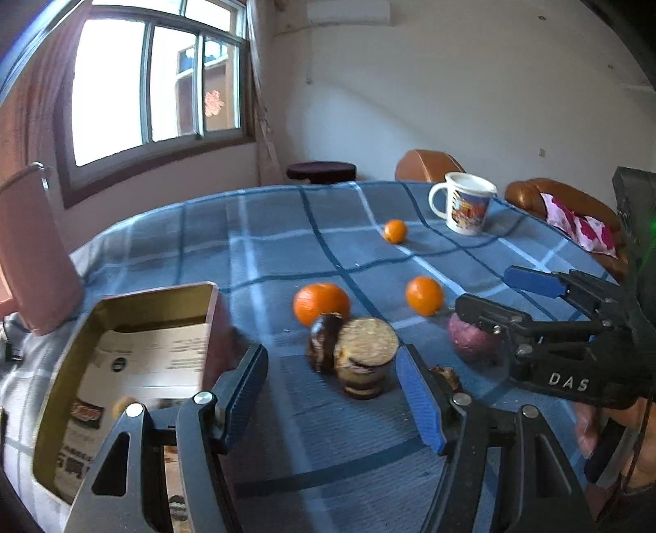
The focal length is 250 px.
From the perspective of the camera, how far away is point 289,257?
0.317 meters

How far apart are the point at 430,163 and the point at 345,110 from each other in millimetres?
1355

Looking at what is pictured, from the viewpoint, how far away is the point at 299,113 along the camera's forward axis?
83.40 inches

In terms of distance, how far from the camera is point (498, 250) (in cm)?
35.5

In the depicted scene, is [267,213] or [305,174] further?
[305,174]

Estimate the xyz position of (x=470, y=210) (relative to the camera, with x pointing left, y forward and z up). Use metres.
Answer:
(-0.242, 0.374, 0.124)

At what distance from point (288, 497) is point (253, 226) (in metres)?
0.346

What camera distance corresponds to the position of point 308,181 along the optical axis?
2.039 m

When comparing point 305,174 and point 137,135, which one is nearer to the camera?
point 137,135

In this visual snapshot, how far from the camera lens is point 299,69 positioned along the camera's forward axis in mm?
1824

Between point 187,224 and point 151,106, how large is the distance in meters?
1.347

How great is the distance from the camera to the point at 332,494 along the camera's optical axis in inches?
4.10

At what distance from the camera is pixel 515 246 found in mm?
350

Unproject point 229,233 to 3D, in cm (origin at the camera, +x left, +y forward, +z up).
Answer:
(15.2, 35.4, 7.5)

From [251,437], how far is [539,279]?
0.240 meters

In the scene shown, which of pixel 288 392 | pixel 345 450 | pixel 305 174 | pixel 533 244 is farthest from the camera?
pixel 305 174

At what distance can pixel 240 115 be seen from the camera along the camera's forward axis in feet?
5.944

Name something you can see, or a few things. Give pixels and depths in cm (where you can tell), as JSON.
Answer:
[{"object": "gold tin", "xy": [74, 364]}, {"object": "small yellow fruit", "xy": [121, 406]}, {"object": "small orange", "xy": [394, 231], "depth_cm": 35.2}, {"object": "smaller orange", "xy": [424, 295], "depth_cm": 22.4}]
